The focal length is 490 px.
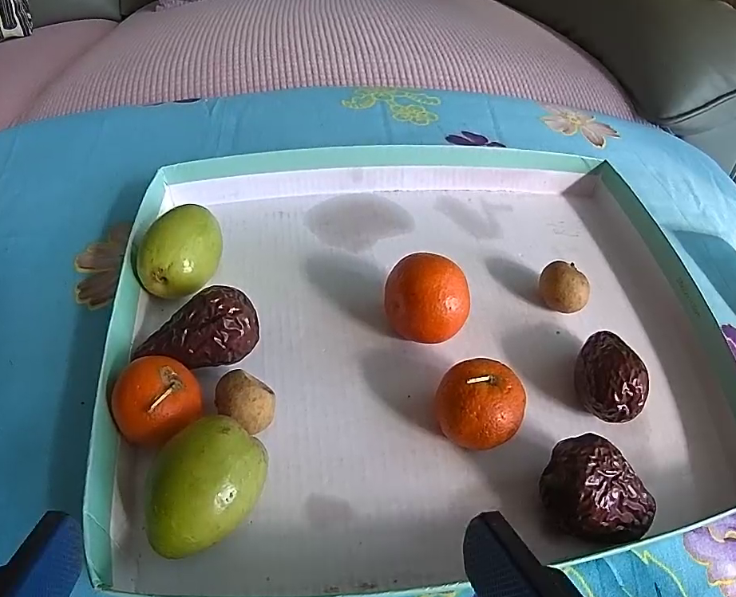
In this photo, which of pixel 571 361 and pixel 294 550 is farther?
pixel 571 361

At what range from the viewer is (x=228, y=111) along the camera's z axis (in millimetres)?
368

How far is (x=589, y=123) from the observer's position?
413 mm

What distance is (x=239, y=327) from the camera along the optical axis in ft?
0.629

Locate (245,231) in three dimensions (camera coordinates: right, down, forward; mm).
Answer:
(-67, -38, 266)

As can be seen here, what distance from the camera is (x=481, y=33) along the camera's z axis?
0.530m

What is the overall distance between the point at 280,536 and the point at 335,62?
0.445 meters

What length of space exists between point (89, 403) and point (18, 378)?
0.157 feet

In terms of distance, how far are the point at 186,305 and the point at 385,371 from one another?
90 mm

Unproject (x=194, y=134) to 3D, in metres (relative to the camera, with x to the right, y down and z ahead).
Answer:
(-0.125, -0.130, 0.343)

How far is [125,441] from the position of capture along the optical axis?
0.170 m

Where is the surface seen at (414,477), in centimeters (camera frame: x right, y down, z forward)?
(2.0, 6.8, 18.0)

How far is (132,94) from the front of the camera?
0.435m

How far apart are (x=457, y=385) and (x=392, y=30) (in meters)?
0.477

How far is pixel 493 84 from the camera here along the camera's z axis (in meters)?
0.476

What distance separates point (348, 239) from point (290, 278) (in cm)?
4.2

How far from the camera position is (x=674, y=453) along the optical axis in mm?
195

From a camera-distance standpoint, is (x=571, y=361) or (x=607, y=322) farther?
(x=607, y=322)

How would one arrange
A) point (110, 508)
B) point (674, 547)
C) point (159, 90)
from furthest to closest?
1. point (159, 90)
2. point (674, 547)
3. point (110, 508)

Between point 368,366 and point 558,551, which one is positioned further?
point 368,366

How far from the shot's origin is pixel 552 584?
76mm

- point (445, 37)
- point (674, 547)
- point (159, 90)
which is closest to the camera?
point (674, 547)

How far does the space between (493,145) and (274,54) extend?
25.5 centimetres
